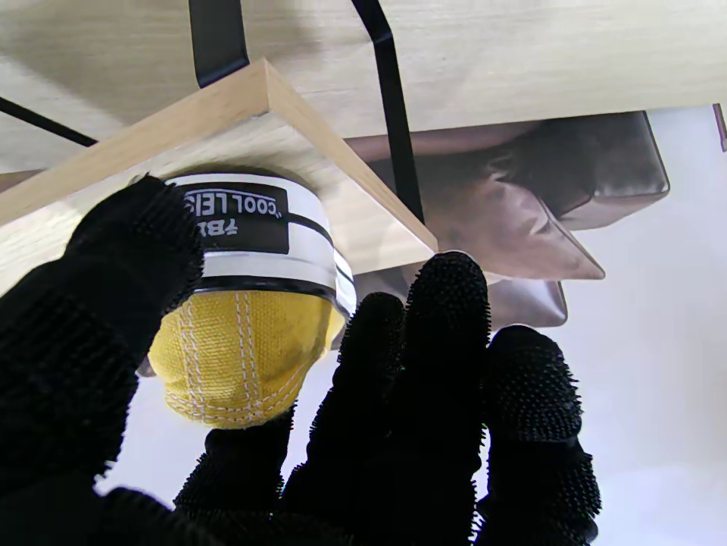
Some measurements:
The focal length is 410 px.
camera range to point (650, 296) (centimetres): 40.8
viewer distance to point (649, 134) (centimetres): 44.0
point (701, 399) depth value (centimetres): 39.8
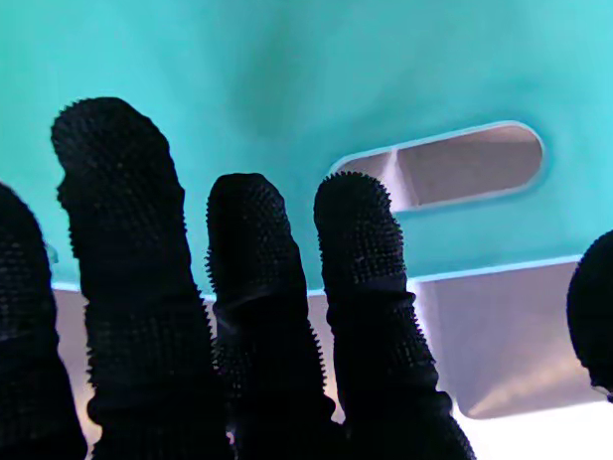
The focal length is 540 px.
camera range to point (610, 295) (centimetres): 7.6
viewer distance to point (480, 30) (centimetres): 19.8
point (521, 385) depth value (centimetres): 38.2
